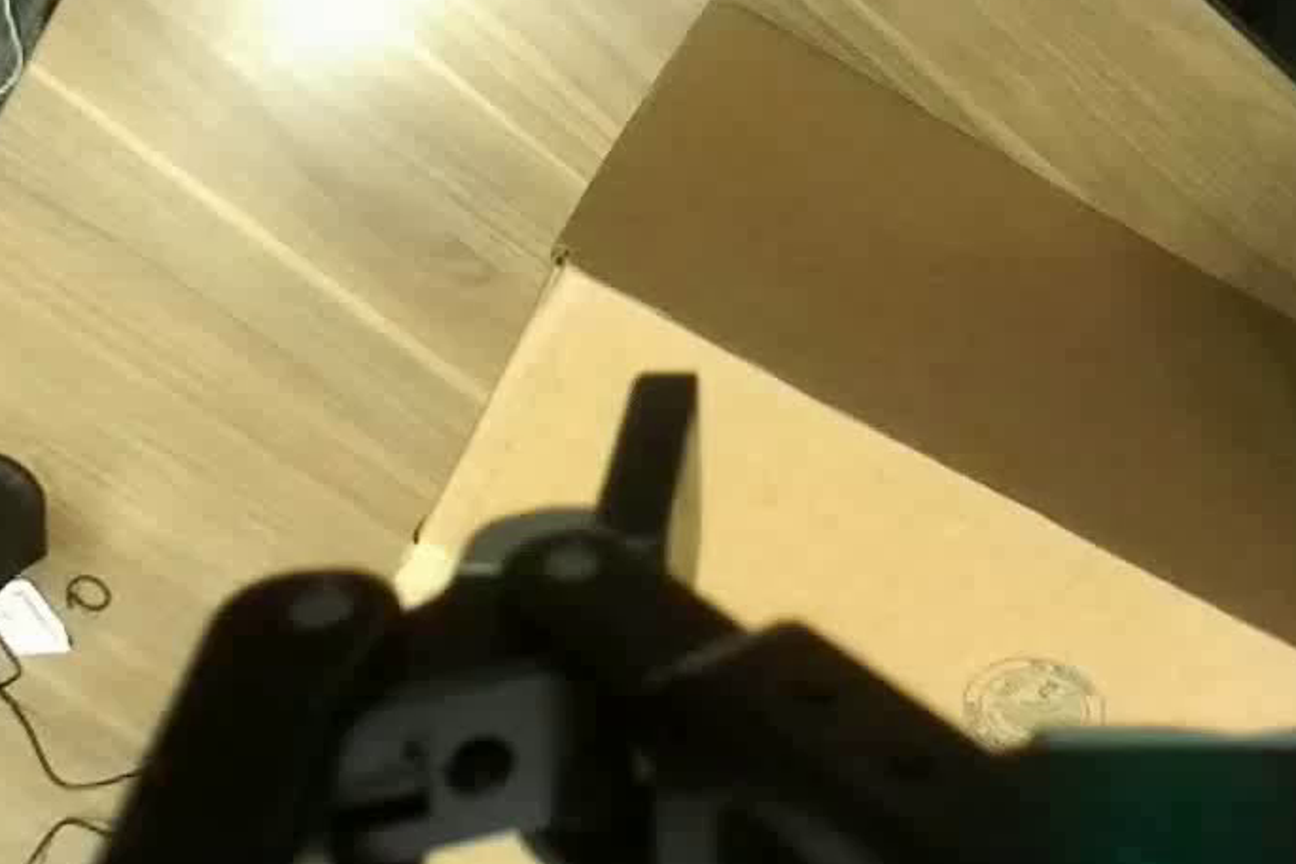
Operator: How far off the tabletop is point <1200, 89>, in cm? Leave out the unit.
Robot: 0.0
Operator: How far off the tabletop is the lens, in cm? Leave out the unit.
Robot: 63.5
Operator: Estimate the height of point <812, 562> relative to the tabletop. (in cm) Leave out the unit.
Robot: 26.5
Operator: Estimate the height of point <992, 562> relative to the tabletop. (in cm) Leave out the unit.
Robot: 26.5
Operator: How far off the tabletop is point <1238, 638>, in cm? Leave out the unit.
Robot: 26.3
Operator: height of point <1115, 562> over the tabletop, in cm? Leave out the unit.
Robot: 26.4
